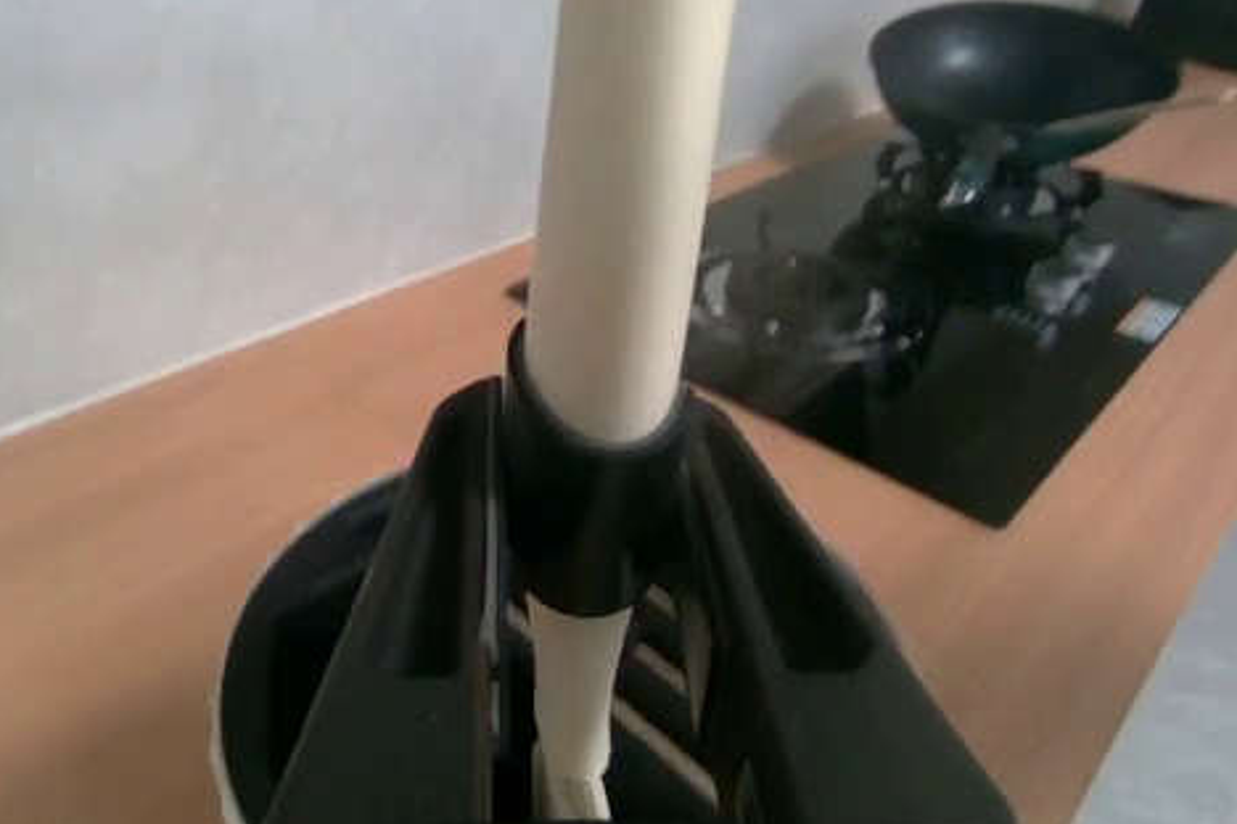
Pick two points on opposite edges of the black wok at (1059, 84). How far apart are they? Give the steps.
True size ≈ 24.6 cm
Endpoints: (878, 84), (1177, 84)
Size in the image = 1177 - 878 = 299 px
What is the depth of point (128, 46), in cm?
48.8
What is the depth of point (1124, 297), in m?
0.666
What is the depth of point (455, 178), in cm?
71.1
